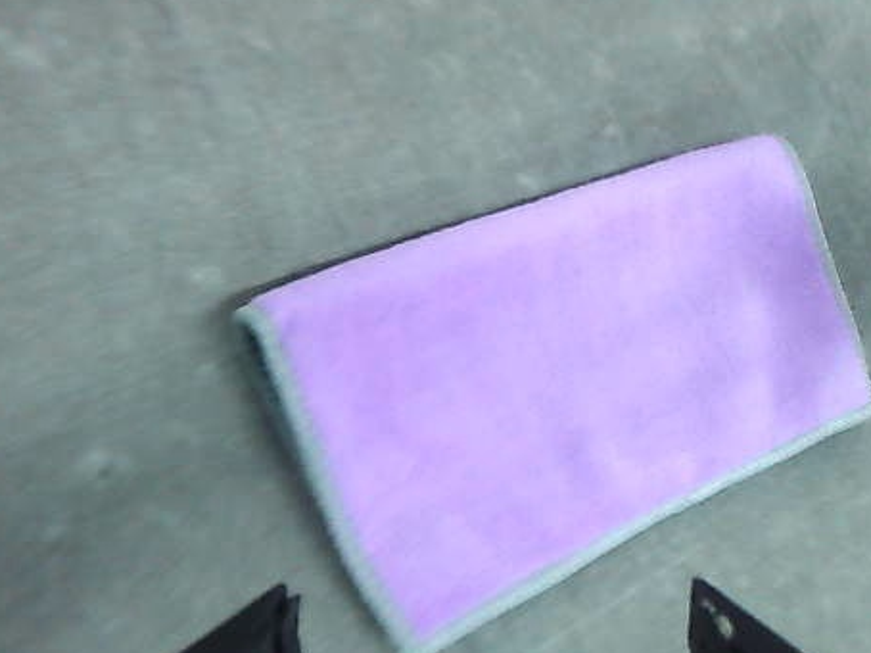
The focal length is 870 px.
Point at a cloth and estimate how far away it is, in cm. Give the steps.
Location: (532, 379)
Edge pixels: (505, 209), (642, 527)
Size in pixels = √((642 - 505)² + (527 - 209)²) = 346 px
Actual size ≈ 12.4 cm
Depth = focal length × actual size / size in pixels = 870 × 12.4 / 346 = 31.2 cm
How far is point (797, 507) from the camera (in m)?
0.344
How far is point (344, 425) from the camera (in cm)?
27.2
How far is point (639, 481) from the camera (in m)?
0.317
